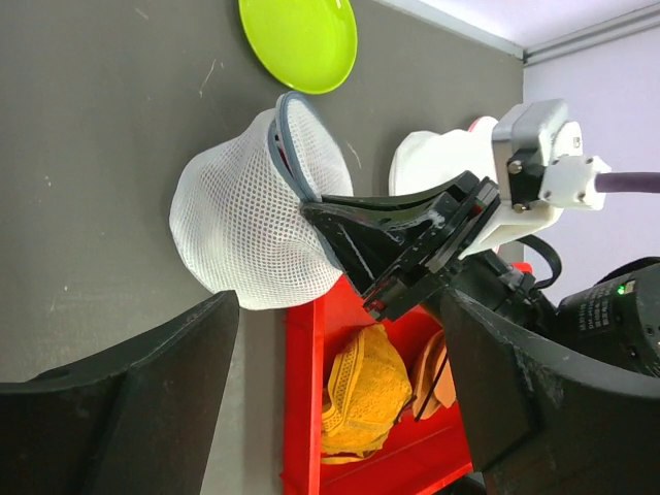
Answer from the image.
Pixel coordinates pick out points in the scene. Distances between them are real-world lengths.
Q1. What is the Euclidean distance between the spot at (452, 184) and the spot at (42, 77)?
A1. approx 31.9cm

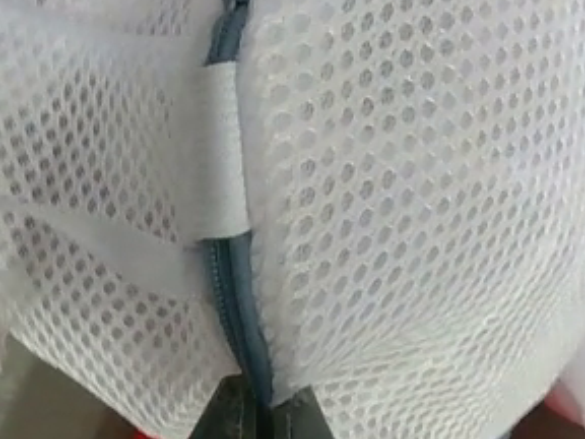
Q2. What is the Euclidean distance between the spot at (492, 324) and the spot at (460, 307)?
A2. approx 1.3cm

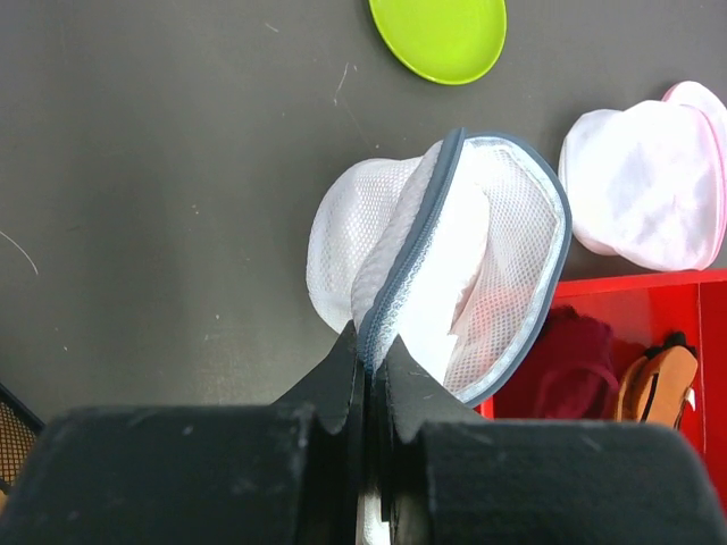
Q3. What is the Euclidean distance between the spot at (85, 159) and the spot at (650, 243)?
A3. approx 51.2cm

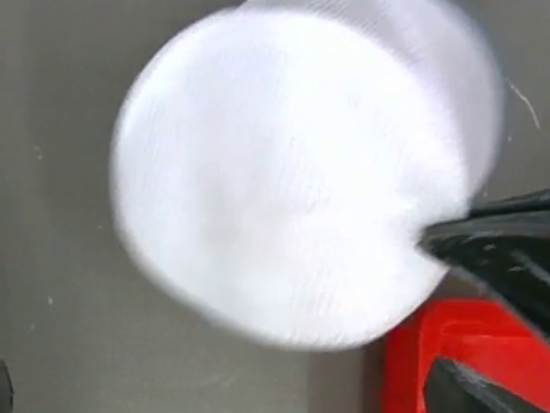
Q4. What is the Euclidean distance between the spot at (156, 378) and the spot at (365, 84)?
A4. approx 23.2cm

